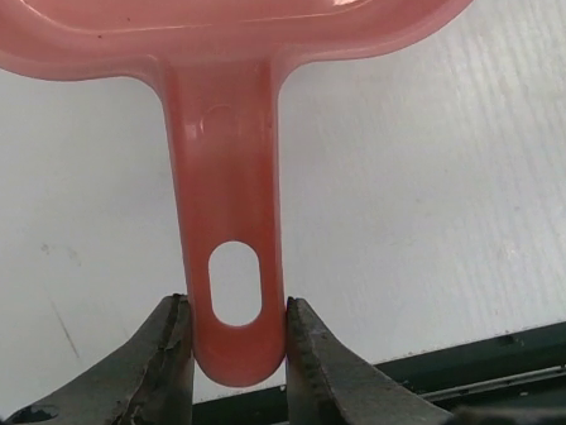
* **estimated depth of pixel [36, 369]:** 35.2 cm.
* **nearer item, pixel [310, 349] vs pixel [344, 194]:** Pixel [310, 349].
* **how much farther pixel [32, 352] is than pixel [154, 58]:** 22.8 cm.
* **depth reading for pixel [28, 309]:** 34.2 cm.
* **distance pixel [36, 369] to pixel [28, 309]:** 4.4 cm.
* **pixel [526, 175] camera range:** 26.9 cm.
